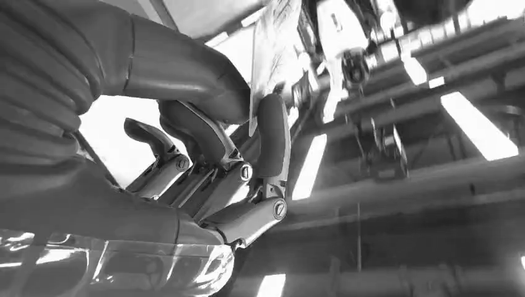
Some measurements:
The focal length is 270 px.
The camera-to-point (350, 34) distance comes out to one hundred seventy-six centimetres.
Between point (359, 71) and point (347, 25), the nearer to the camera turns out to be point (347, 25).
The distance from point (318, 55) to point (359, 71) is thirty-four centimetres.
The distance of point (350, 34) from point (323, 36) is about seventeen centimetres.
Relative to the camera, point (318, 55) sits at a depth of one hundred ninety-four centimetres.
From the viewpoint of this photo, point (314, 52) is one hundred ninety-five centimetres away.
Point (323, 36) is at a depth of one hundred eighty centimetres.
